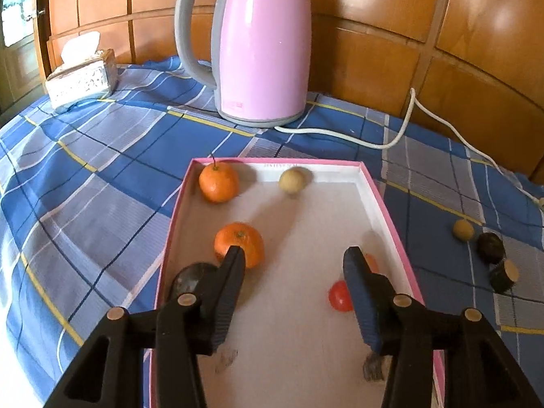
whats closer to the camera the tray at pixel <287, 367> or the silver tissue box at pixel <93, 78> tray
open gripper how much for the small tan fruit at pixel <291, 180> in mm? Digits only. 28
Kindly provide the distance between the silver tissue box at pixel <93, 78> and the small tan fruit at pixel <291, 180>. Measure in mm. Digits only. 510
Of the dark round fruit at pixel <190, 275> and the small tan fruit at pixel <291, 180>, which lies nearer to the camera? dark round fruit
